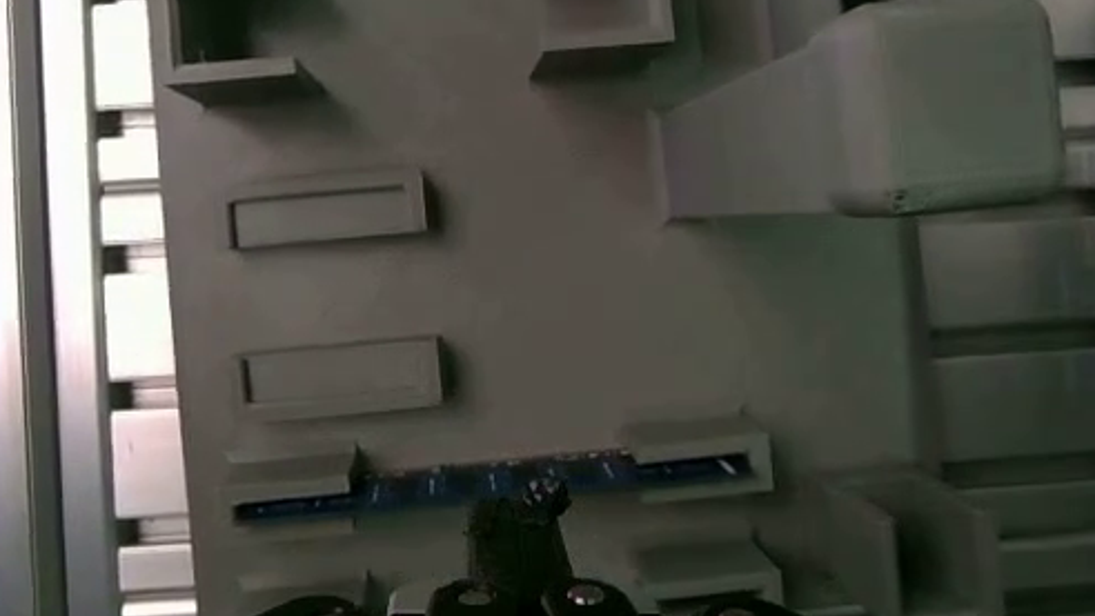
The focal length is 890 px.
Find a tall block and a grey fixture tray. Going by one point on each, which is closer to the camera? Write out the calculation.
Tall block: pixel (906, 112), depth ≈ 11.6 cm
Grey fixture tray: pixel (528, 156), depth ≈ 25.3 cm
Depths: 11.6 < 25.3
Closer: tall block
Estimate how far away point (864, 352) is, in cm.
25.6
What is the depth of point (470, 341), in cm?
25.2
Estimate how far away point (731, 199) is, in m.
0.190
